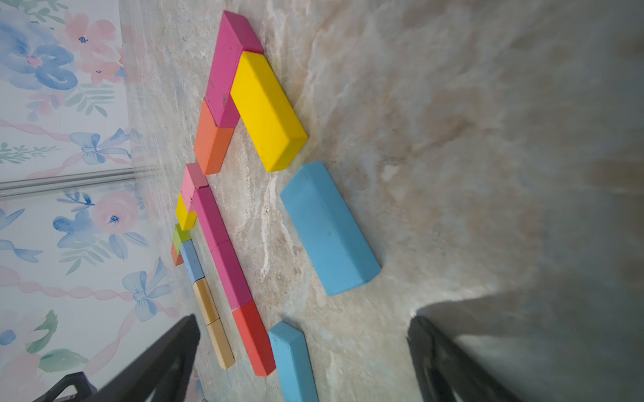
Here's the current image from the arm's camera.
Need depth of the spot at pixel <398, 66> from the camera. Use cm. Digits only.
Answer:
8.1
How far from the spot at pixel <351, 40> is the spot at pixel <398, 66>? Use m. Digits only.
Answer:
0.025
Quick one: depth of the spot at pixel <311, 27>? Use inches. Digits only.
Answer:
4.2
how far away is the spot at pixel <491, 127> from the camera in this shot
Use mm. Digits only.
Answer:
66
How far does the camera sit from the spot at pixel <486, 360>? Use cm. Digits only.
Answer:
8.0
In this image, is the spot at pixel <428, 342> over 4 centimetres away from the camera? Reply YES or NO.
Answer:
YES
